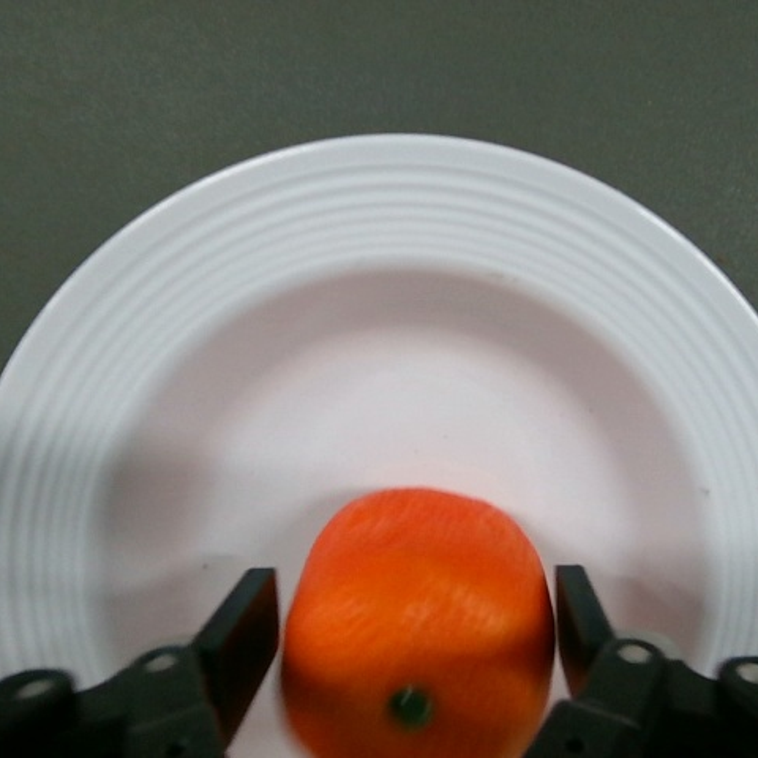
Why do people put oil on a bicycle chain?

Oil reduces friction and helps keep the chain from wearing out and rusting.

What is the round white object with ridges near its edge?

A plate.

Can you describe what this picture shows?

An orange citrus fruit sits between two black gripper fingers over a white ridged plate on a dark grey-green surface.

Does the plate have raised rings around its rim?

Yes, it does.

fingertips to the orange @ column 416, row 621 under 1.2 in? Yes or no?

No.

